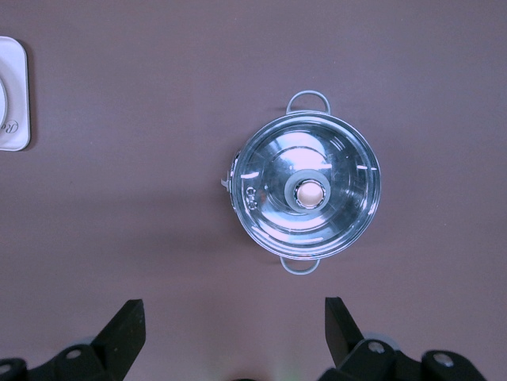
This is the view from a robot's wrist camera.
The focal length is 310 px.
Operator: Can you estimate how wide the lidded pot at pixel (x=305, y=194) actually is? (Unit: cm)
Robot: 24.5
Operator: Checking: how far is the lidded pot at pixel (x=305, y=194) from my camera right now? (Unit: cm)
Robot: 44.4
